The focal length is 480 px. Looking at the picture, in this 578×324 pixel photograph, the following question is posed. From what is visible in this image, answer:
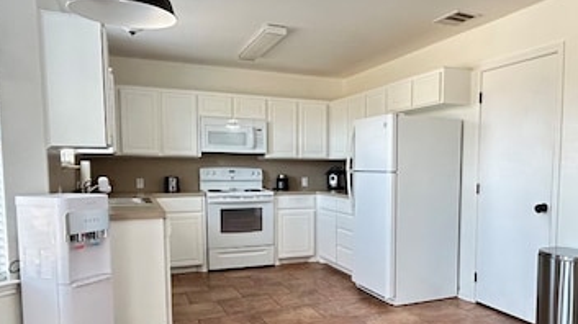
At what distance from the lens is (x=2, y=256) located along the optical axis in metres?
2.99

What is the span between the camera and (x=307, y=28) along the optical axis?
459cm

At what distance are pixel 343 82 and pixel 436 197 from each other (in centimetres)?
319

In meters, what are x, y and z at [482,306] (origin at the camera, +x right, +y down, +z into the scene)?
(1.74, 1.31, 3.97)

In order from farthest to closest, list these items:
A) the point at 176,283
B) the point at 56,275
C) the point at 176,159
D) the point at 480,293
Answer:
the point at 176,159, the point at 176,283, the point at 480,293, the point at 56,275

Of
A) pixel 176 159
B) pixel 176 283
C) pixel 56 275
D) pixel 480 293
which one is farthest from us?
pixel 176 159

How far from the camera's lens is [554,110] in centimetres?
331

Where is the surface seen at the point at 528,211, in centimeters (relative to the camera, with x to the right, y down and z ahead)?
(191, 39, 352)

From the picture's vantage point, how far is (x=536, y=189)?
11.3 ft

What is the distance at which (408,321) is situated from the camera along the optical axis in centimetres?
370

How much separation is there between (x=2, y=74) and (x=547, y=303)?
356cm

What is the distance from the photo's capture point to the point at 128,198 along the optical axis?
5.60 meters

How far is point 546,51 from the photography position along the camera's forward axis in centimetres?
340

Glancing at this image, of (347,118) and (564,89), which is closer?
(564,89)

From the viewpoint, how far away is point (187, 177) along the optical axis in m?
6.58

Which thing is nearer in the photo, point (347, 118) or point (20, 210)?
point (20, 210)

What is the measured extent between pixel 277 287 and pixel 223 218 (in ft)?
4.14

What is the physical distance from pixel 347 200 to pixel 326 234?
32.2 inches

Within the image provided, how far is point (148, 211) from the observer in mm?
3605

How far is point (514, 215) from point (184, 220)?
377 cm

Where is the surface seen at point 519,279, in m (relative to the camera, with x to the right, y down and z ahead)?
(1.88, 0.95, 3.56)

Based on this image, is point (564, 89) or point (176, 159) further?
point (176, 159)

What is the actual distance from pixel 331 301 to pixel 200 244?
209 cm
